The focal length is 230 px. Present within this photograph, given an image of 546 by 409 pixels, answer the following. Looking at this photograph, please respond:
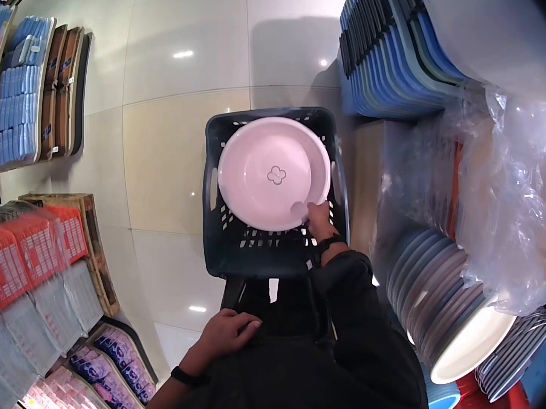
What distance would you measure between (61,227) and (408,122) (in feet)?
5.668

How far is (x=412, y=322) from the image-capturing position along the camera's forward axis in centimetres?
49.3

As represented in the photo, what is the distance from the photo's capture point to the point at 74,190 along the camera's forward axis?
1.207 m

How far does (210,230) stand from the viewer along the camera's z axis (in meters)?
0.613

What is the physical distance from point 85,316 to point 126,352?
49.9 centimetres

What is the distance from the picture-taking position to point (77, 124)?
1.034 meters

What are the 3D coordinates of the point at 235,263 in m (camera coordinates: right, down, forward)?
(-0.110, 0.175, 0.666)

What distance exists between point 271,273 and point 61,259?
1.249m

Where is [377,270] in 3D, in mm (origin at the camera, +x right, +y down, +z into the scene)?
(420, 256, 822)

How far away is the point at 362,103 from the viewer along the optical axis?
643 mm

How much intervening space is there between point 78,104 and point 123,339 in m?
1.781

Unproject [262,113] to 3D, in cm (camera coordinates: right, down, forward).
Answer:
(-2.7, -27.2, 65.3)

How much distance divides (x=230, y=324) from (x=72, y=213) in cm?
132.8

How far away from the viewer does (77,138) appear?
1.062m

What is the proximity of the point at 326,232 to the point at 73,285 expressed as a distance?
1.522 m

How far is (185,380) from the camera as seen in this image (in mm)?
306

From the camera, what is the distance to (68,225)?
98.3 centimetres

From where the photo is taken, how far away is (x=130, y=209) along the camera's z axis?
121.3 centimetres
